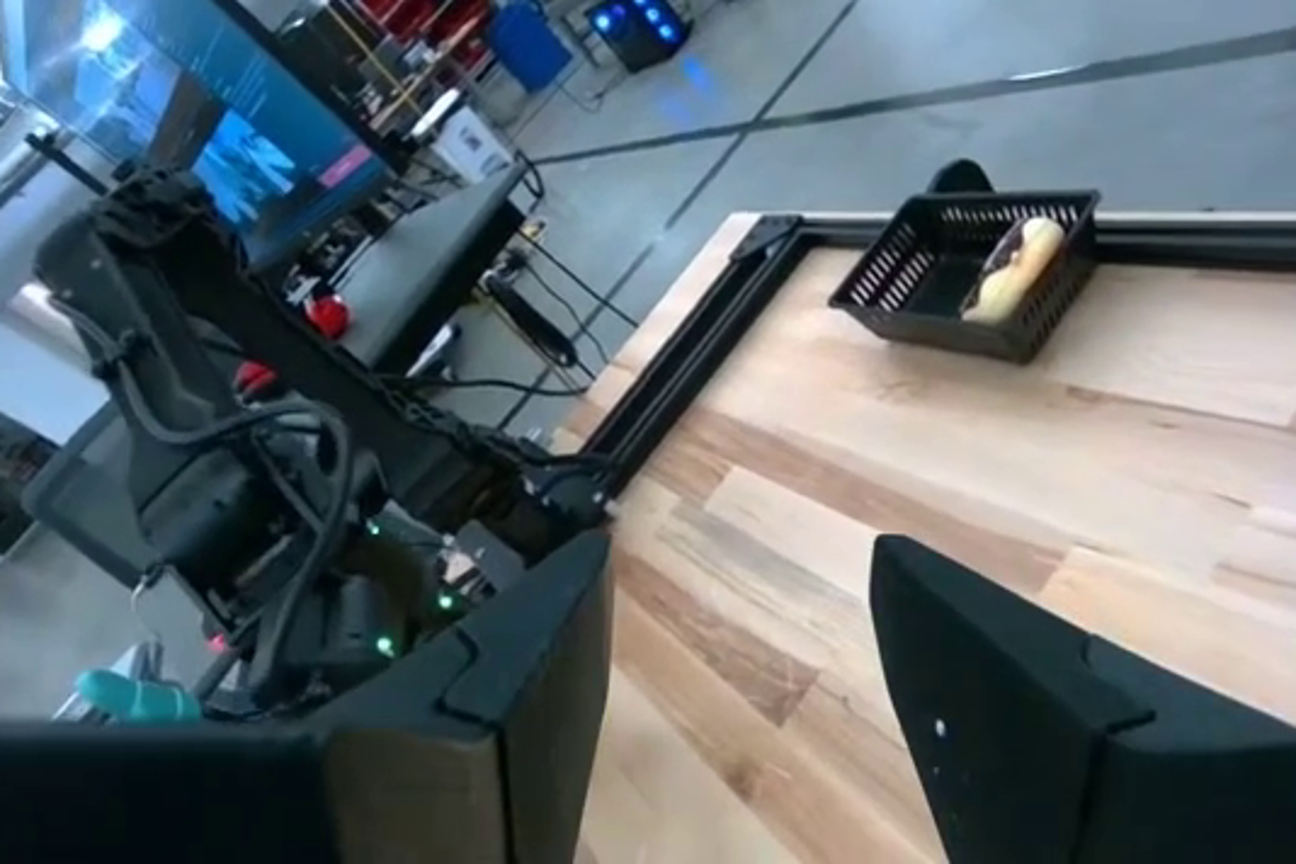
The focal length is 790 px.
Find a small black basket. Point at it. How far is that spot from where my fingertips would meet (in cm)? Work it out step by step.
Where the fingertips would meet: at (748, 566), depth ≈ 10.9 cm
Small black basket: at (908, 282), depth ≈ 60.7 cm
Ahead = object depth − fingertip depth = 60.7 − 10.9 = 49.8 cm
Right of the fingertips ≈ 17.2 cm
Down from the fingertips ≈ -13.3 cm
Total distance = √(ahead² + right² + down²) = √(49.8² + 17.2² + (-13.3)²) = 54.3 cm
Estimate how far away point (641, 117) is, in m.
4.461
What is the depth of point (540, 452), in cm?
77.6
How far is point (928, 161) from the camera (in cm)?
242.8
